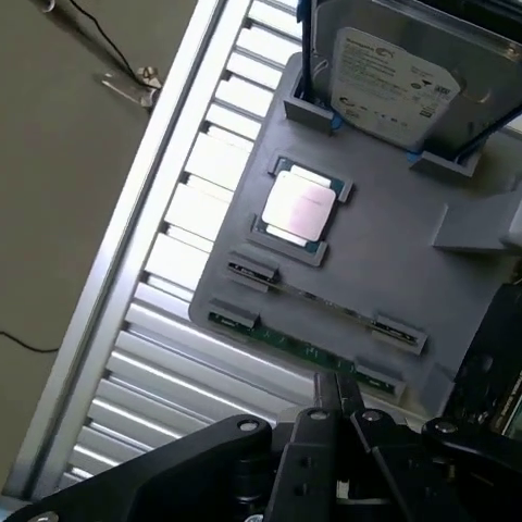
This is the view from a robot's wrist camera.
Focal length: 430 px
1. Would pushing the hard drive at (429, 75) to the left, as seen from the camera, move it toward the processor chip at (298, 207)?
yes
2. If I want a cropped picture showing the processor chip at (298, 207) without the hard drive at (429, 75), should I cut from the left or right side?
right
3. If the image is revealed gradually from the bottom up, which of the processor chip at (298, 207) or the hard drive at (429, 75) appears first?
the processor chip
